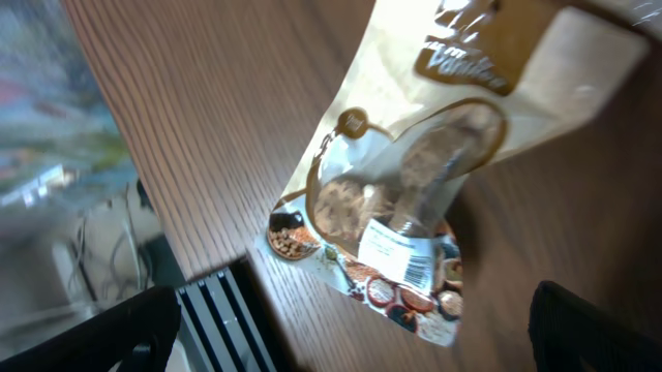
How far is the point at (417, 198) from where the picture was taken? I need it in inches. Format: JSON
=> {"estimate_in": 8.1}
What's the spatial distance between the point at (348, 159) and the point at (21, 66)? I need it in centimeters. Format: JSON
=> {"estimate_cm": 55.9}
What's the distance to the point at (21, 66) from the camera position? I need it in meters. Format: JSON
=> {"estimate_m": 0.496}
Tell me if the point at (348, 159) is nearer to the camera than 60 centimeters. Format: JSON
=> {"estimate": true}
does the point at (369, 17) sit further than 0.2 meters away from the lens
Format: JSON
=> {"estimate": true}
